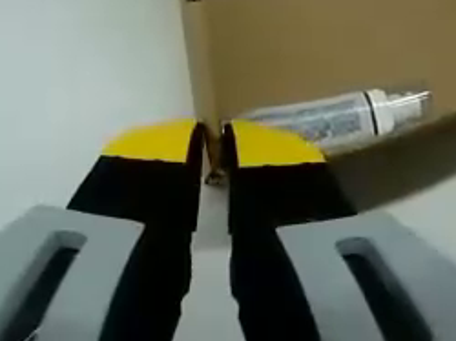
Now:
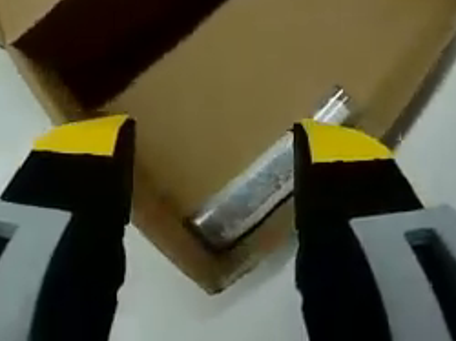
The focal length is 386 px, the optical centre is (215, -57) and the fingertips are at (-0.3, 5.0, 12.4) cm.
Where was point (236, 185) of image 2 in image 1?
[286, 107]
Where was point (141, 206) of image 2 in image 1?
[198, 66]
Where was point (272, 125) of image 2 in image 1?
[340, 85]
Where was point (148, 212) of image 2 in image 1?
[201, 77]
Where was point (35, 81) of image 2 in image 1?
out of view
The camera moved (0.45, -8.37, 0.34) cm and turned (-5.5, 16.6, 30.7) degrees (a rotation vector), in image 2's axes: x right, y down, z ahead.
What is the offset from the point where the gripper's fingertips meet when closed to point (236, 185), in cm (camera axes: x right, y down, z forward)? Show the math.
In image 1: (286, 107)
Lens distortion: too large to triangulate
Depth ≈ 18.2 cm
Right of the camera ≈ 1.1 cm
Down from the camera ≈ 13.2 cm
Offset = (right, down, depth) - fingertips = (1.1, 13.2, 18.2) - (-0.3, 5.0, 12.4) = (1.4, 8.2, 5.8) cm
Between the fingers? no
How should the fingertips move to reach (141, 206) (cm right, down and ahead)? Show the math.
In image 1: (198, 66)
Lens distortion: too large to triangulate
Depth ≈ 14.7 cm
Right of the camera ≈ -3.5 cm
Down from the camera ≈ 12.3 cm
Offset = (right, down, depth) - fingertips = (-3.5, 12.3, 14.7) - (-0.3, 5.0, 12.4) = (-3.2, 7.3, 2.3) cm
Between the fingers? no
